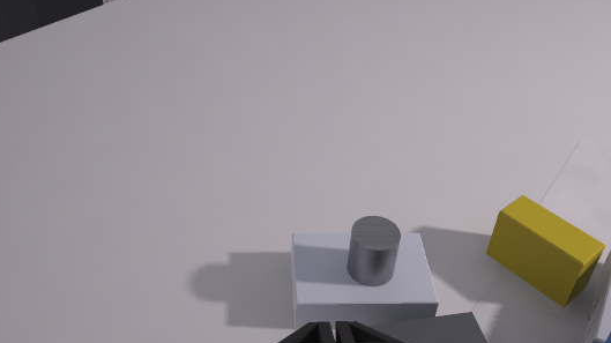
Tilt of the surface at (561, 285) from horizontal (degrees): 90
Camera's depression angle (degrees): 40
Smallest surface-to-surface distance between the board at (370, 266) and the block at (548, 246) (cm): 3.8
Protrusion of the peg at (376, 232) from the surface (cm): 2.4
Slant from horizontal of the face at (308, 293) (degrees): 0
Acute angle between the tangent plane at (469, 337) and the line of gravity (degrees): 90
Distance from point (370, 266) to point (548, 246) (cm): 8.8
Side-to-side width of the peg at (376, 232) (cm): 2.2
